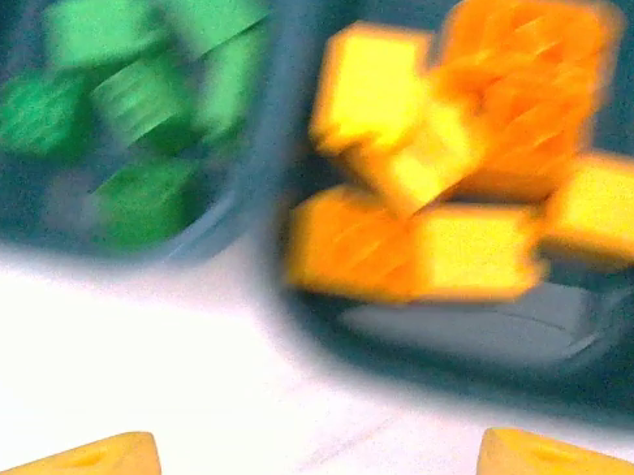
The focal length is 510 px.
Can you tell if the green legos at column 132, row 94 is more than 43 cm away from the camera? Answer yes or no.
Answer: no
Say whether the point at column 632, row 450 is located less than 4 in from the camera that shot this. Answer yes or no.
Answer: no
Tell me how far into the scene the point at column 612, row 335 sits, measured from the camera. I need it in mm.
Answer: 201 mm
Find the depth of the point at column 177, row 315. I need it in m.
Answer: 0.224 m
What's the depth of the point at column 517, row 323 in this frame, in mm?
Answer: 212 mm
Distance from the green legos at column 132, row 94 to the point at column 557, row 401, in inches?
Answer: 7.7 in
